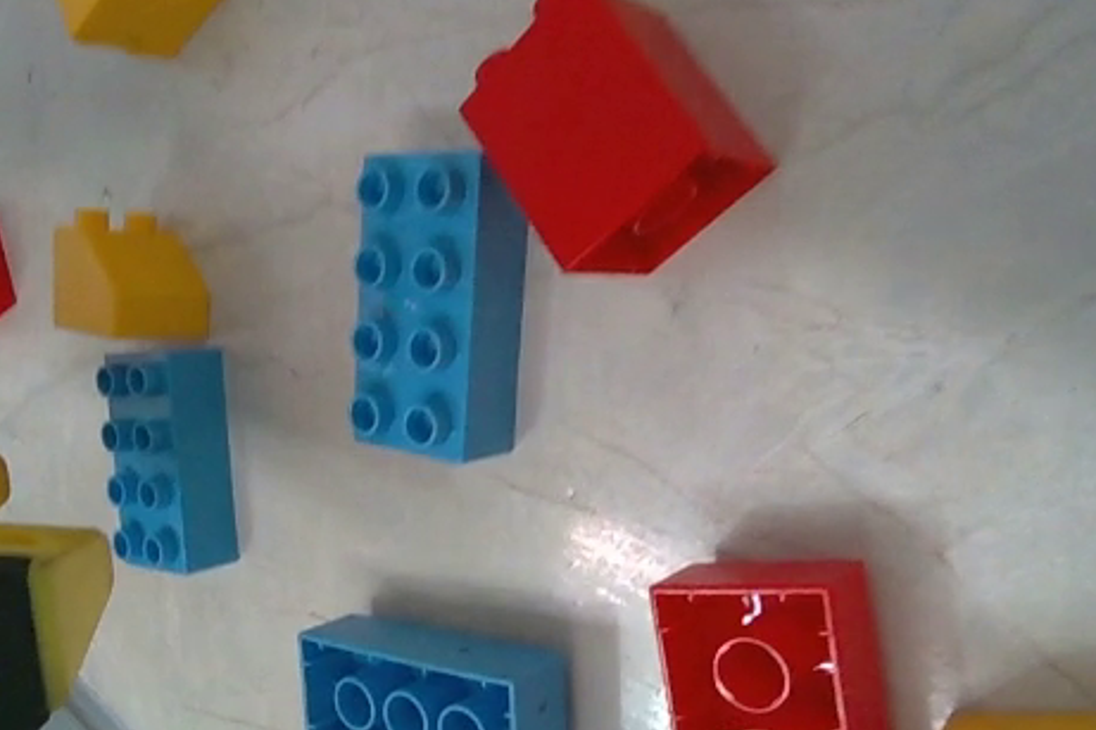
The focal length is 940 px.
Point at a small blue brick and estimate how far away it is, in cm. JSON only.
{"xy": [169, 422], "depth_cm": 26.0}
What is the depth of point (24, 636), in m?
0.18
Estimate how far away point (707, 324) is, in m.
0.18
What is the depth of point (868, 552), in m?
0.16
